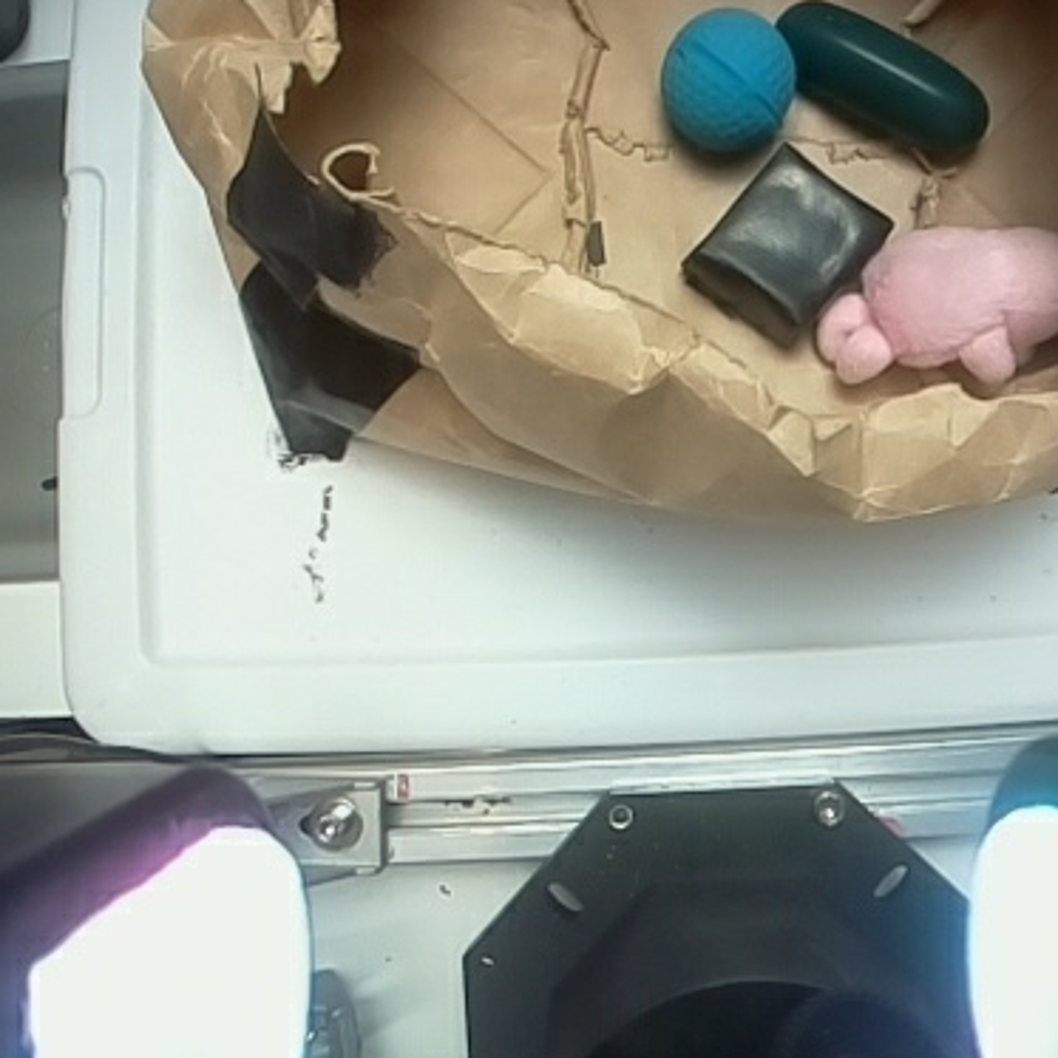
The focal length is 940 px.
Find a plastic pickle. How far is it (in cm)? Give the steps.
Position in the image: (883, 75)
Endpoints: (782, 36), (986, 130)
Apparent span = sqrt((986 - 782)**2 + (130 - 36)**2) = 225 px
Actual span ~ 7.0 cm
Distance = focal length * actual span / apparent span = 940 * 7.0 / 225 = 29.2 cm
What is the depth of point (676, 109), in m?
0.283
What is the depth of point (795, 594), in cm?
29.3
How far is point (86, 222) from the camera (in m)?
0.316
